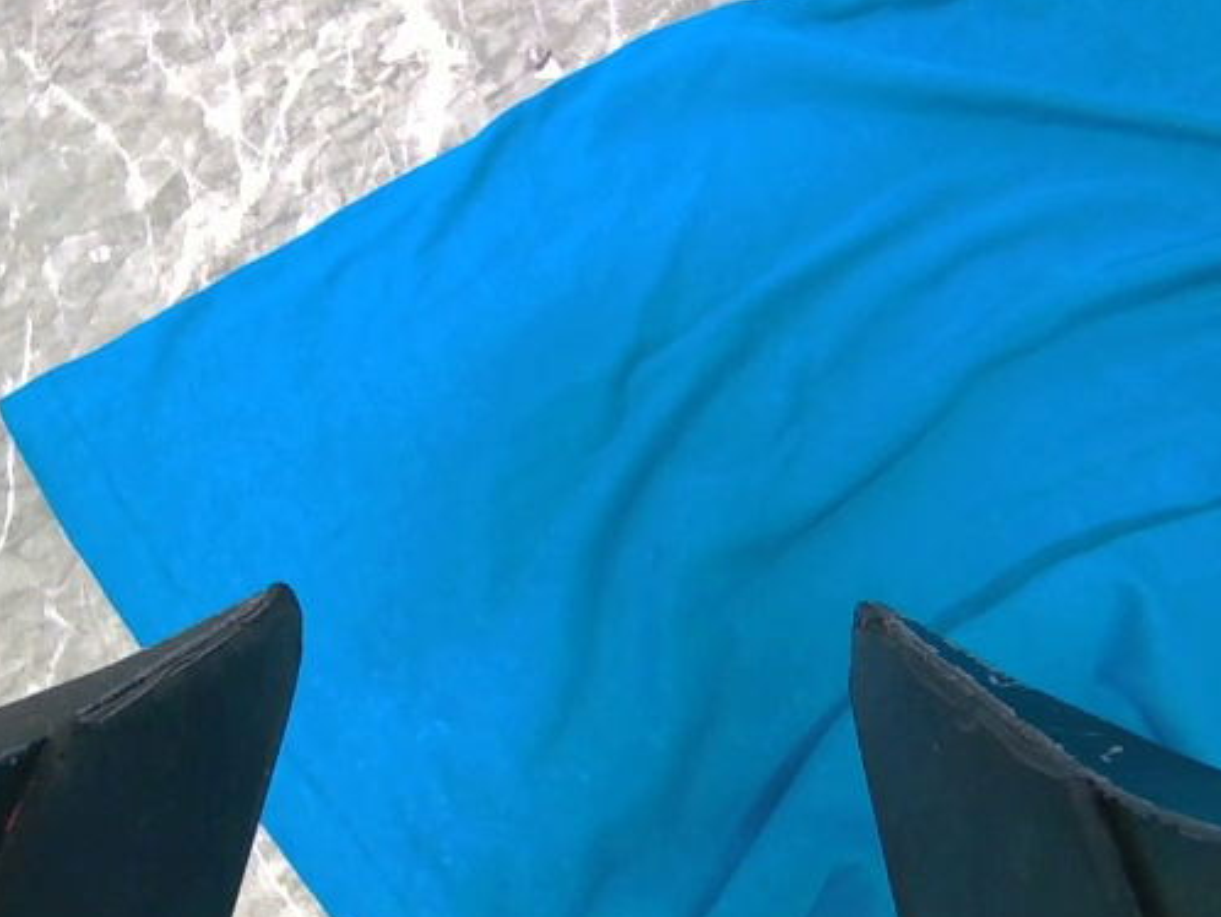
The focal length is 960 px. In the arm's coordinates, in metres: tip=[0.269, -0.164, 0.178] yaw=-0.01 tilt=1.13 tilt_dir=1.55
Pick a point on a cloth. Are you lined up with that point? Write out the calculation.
Cloth: pixel (947, 285)
Going straight down, the gripper lands at: (588, 689)
Gap right in the picture ≈ 0.124 m
Gap up in the picture ≈ 0.139 m
Picture right, in the arm's axes = (cos(yaw), sin(yaw)) = (cos(-0.01), sin(-0.01)) = (1.000, -0.010)
Picture up, in the arm's axes = (-sin(yaw), cos(yaw)) = (0.010, 1.000)
Move = gap right · picture right + gap up · picture up = 0.124 · (1.000, -0.010) + 0.139 · (0.010, 1.000) = (0.125, 0.138) m
Goal = tip + move = (0.269, -0.164) + (0.125, 0.138) = (0.394, -0.026) m
Distance to move = √(0.125² + 0.138²) = 0.186 m
Lined up (within 0.02 m)? 0.186 ≥ 0.02, so no
